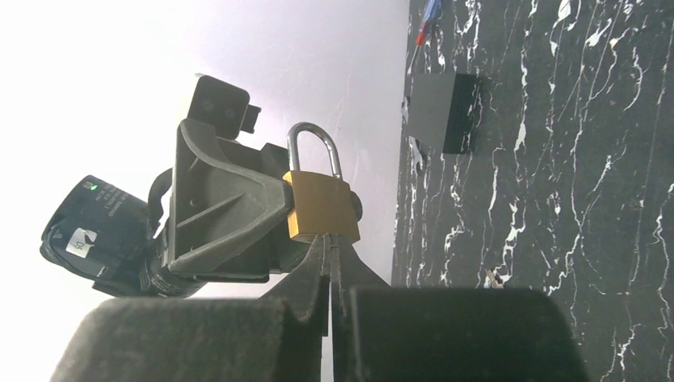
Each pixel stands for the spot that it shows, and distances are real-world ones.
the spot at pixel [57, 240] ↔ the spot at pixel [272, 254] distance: 6.1 inches.
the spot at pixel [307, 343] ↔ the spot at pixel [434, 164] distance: 20.2 inches.
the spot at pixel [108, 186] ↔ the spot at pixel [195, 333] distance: 11.1 inches.
